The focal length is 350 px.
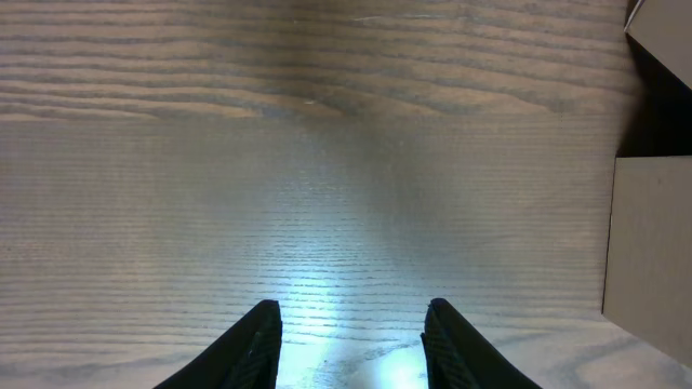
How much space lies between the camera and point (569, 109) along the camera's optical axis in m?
0.272

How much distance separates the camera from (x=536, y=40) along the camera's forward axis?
0.265m

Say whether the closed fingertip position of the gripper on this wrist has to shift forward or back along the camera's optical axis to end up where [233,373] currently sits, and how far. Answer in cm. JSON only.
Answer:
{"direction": "back", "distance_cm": 3.2}

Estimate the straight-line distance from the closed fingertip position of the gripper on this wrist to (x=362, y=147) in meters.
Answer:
0.186

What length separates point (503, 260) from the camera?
0.284 meters

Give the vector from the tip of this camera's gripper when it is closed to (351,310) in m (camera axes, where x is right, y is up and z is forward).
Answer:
(0.004, -0.059, 0.186)

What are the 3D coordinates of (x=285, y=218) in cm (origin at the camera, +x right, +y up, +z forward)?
(-4.8, -1.8, 27.1)

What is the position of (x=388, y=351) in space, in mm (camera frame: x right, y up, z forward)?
(33, -129, 287)

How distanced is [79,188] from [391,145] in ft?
0.776

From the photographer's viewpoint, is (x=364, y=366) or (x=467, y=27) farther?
(x=364, y=366)

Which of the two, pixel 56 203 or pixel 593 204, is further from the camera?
pixel 593 204

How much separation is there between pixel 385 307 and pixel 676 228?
8.04 inches

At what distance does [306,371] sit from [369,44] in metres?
0.261

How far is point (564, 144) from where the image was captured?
27.5 cm

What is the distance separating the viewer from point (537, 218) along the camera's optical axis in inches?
11.07

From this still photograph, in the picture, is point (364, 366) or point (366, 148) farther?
point (364, 366)

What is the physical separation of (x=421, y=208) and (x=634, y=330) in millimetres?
182

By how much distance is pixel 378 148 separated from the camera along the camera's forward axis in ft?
0.880

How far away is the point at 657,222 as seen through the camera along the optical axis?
24.0cm

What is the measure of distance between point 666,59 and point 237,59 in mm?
297

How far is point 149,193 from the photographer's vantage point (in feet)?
0.863

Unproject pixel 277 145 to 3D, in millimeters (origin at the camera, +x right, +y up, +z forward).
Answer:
(-54, 37, 264)

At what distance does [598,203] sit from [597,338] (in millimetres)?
117

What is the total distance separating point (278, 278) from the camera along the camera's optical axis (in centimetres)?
27.6

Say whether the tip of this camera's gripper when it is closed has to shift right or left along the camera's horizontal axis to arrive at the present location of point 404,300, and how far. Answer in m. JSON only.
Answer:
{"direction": "right", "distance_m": 0.046}
